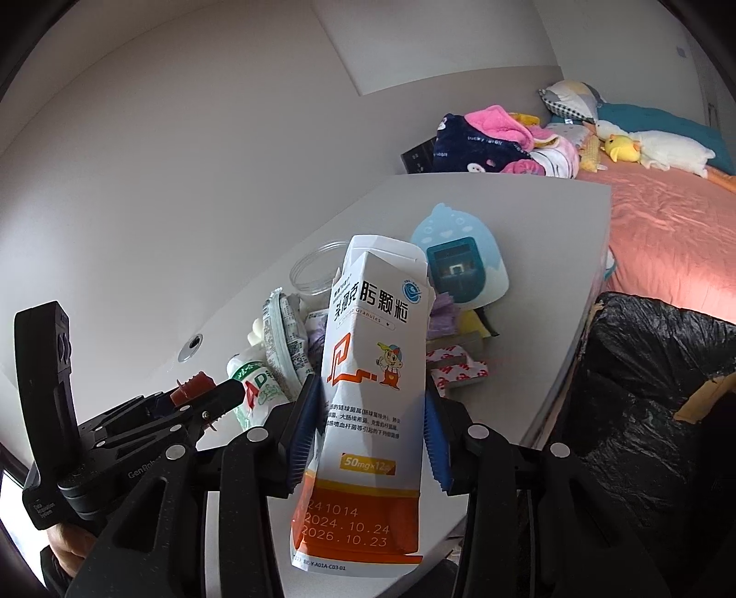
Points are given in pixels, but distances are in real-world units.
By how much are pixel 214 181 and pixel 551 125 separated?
1.696 m

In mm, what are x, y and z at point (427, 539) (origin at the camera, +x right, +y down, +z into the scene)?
(36, 139, 126)

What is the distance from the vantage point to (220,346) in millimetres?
386

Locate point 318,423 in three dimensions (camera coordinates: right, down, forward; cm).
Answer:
(-1.8, 4.1, 9.6)

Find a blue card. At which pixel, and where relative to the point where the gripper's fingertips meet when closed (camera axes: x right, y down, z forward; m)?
(460, 261), offset (0.077, -0.077, 0.101)

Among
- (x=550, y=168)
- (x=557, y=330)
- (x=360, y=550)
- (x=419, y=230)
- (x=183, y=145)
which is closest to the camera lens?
(x=360, y=550)

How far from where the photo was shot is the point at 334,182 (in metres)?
0.549

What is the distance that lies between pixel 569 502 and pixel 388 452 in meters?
0.058

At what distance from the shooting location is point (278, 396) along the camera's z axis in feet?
0.695

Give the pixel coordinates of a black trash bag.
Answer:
(644, 390)

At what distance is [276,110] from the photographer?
418 mm

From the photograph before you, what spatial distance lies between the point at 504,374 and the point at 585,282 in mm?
126

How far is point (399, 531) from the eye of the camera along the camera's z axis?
0.069 m

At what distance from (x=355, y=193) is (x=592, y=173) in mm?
1030

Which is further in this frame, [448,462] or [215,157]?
[215,157]

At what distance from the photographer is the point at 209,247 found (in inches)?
17.04

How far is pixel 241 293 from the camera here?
0.486 metres

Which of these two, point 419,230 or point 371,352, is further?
point 419,230

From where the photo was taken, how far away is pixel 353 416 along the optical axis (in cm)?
8.6
